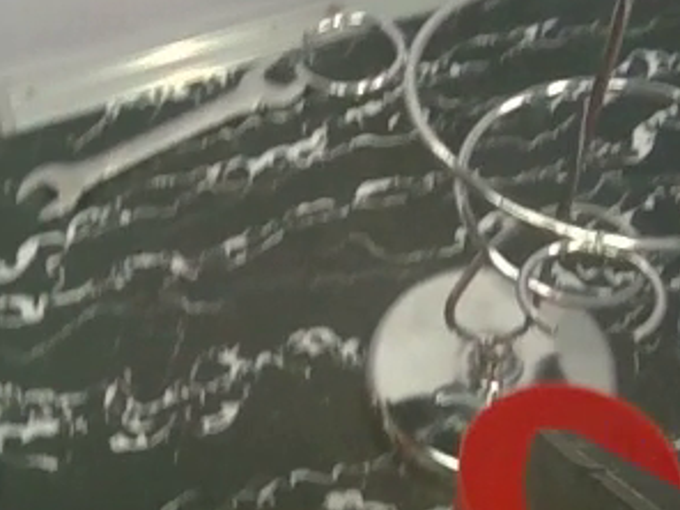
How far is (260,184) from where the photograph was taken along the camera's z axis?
2.245ft

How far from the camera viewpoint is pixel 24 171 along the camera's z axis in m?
0.696

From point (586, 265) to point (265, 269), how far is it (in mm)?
202

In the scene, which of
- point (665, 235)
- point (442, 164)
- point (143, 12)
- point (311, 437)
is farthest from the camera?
point (143, 12)

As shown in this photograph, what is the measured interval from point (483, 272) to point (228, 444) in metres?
0.194

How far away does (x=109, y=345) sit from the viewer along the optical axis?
1.995ft

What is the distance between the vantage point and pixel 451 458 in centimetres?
56.2

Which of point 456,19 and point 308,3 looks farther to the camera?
point 308,3

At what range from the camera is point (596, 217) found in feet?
2.232

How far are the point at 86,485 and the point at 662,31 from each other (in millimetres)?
529

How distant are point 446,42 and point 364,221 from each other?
181 mm

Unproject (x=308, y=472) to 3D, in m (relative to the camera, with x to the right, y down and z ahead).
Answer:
(-0.018, 0.123, 0.557)

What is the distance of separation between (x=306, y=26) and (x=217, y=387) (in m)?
0.336

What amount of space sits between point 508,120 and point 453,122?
0.038 metres

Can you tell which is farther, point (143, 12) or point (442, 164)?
point (143, 12)

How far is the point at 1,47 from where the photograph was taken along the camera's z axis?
786mm

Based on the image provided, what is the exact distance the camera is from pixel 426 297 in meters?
0.627

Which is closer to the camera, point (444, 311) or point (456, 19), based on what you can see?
point (444, 311)

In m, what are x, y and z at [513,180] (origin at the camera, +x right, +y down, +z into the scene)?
(0.114, -0.049, 0.685)

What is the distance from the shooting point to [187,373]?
59.6 cm

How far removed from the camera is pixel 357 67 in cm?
75.2

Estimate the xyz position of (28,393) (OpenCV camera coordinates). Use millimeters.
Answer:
(-190, 84, 587)

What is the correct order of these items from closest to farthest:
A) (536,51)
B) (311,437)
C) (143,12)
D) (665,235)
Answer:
1. (311,437)
2. (665,235)
3. (536,51)
4. (143,12)
